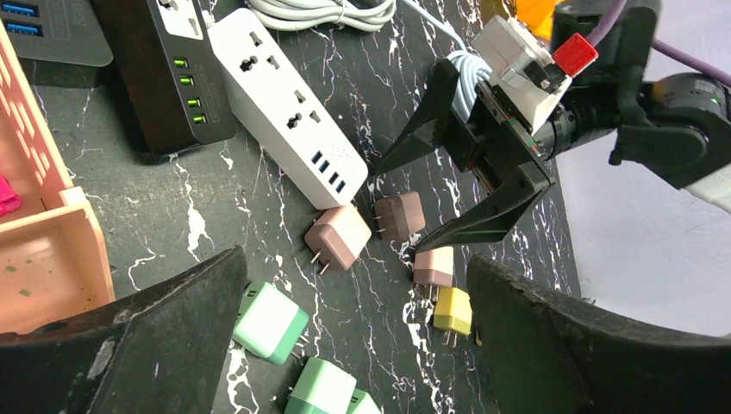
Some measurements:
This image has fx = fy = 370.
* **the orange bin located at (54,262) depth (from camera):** 195mm
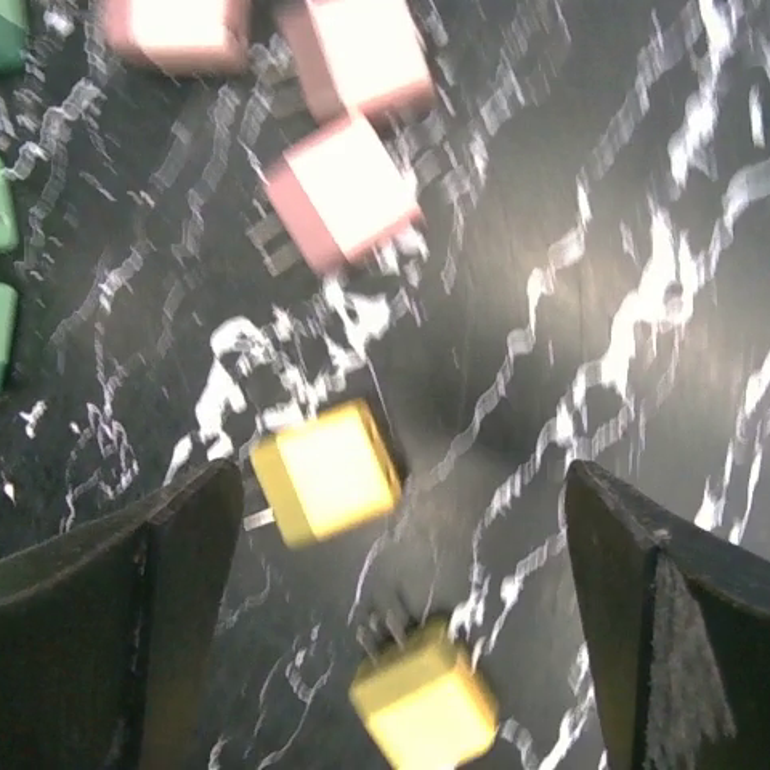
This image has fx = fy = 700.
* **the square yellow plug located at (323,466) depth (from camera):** 256mm
